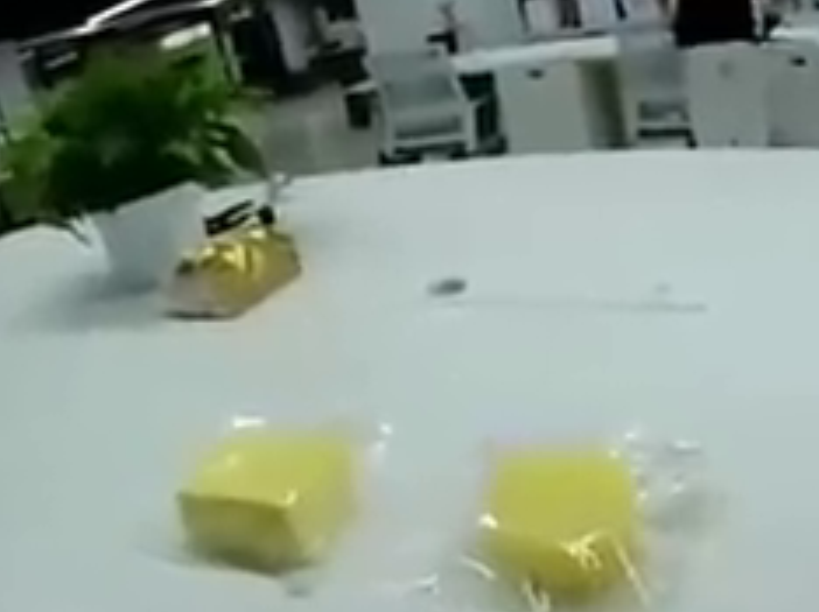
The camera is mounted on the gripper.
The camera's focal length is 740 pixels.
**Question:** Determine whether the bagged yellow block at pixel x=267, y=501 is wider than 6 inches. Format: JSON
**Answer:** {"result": false}

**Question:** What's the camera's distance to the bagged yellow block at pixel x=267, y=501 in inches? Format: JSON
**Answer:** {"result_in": 15.7}

